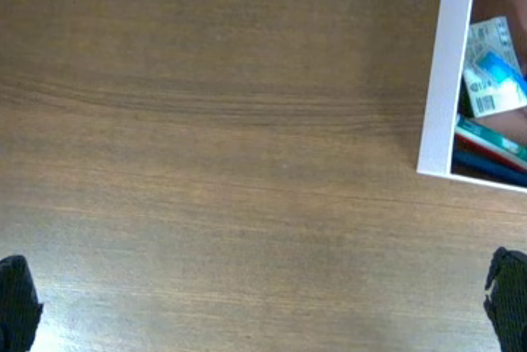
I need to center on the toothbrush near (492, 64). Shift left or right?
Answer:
right
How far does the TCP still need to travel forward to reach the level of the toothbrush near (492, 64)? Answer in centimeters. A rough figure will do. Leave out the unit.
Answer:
33
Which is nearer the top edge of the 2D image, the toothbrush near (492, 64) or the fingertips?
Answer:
the toothbrush near (492, 64)
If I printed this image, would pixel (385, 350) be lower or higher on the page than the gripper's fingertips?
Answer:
lower
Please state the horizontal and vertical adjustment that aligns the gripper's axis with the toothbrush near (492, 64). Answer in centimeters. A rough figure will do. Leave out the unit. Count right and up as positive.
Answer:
[20, -8]
